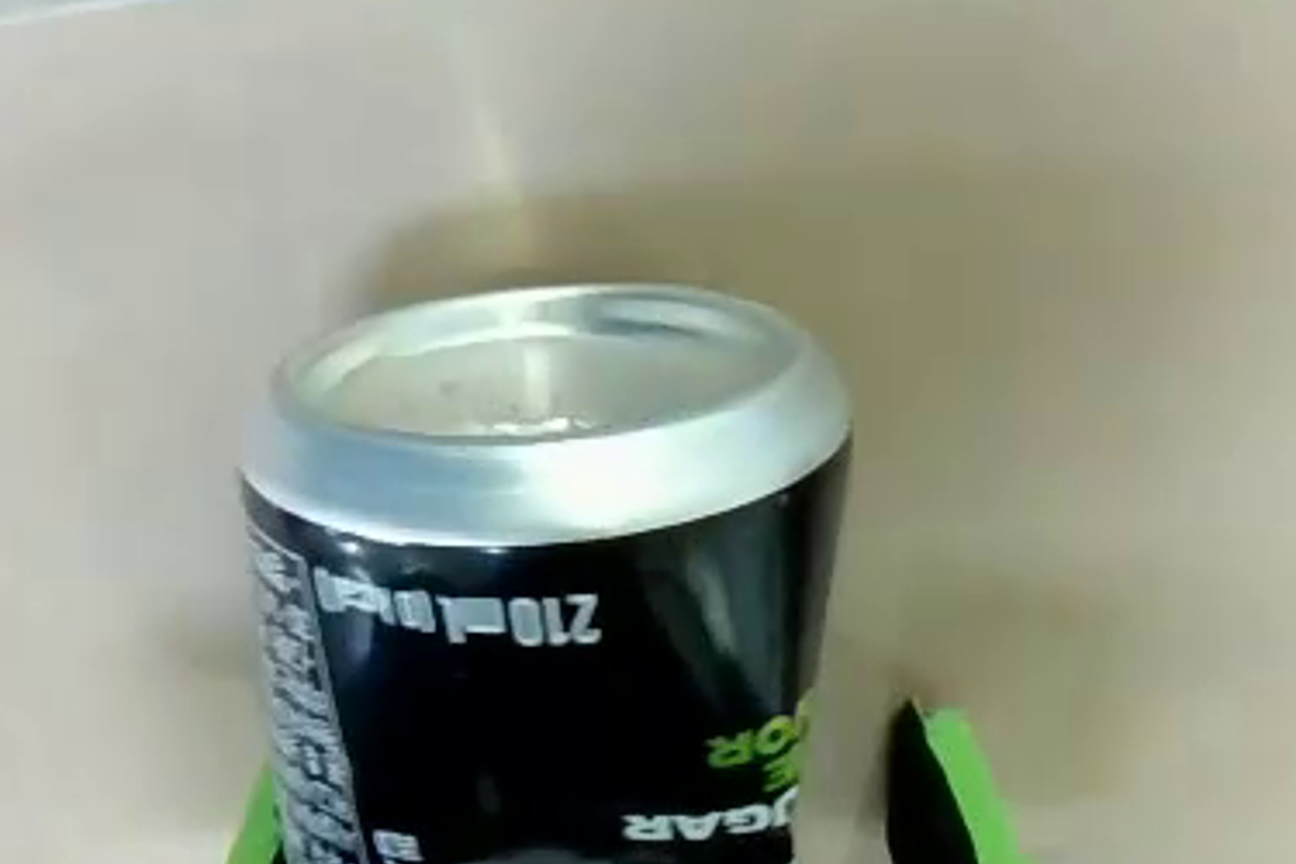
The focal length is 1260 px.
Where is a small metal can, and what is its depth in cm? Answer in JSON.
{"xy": [544, 509], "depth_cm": 8.6}
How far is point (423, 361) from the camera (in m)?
0.108
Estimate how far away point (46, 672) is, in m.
0.145
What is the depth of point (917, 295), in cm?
12.2
